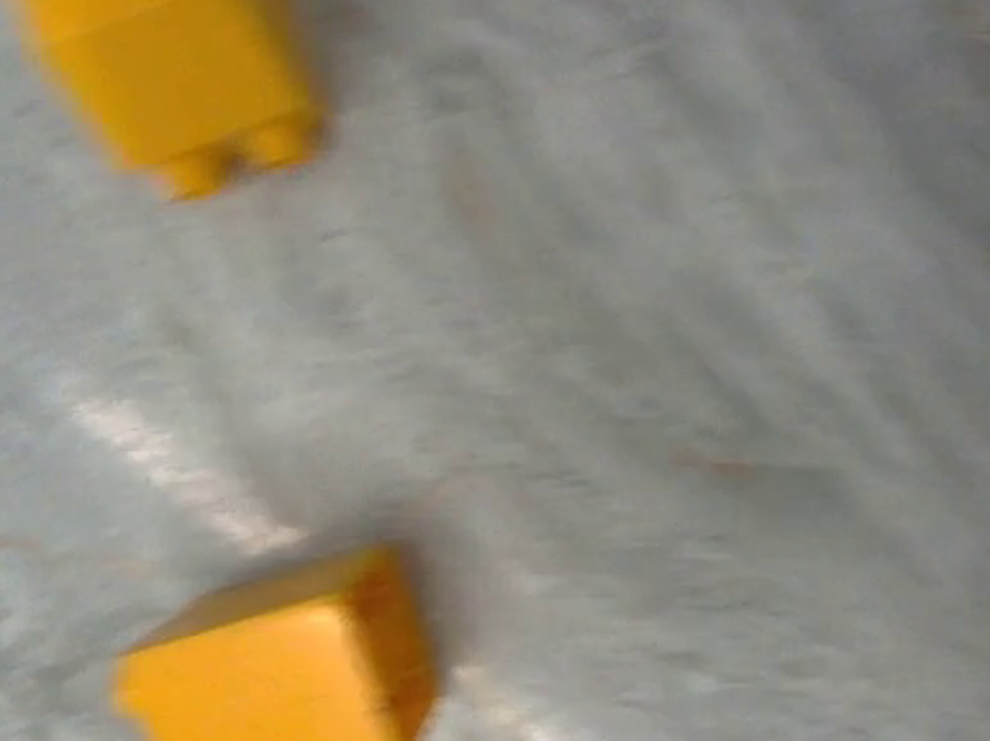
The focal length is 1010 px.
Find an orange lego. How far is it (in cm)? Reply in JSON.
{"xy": [155, 14], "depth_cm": 14.0}
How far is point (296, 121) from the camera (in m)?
0.16
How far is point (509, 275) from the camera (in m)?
0.17
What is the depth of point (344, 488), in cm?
18.0
